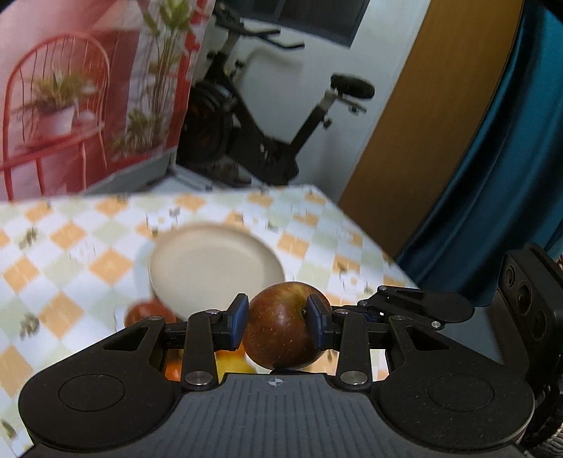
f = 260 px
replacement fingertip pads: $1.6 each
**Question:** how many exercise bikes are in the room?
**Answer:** one

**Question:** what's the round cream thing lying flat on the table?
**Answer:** a plate

**Question:** Of point (479, 192) and point (128, 92), which lies nearer to the camera?
**Answer:** point (479, 192)

**Question:** Between the checked tablecloth at (70, 261) and point (273, 12), which is further from where the shot was taken?
**Answer:** point (273, 12)

**Question:** What distance is the apple at (283, 326) from the camera at in cm?
**Answer:** 14.3

**Question:** Camera distance of the cream plate at (215, 261) in cm?
**Answer:** 38.9

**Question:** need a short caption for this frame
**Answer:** Gripper holding dark red fruit over a table

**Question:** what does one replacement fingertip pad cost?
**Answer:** Each replacement fingertip pad costs $1.6.

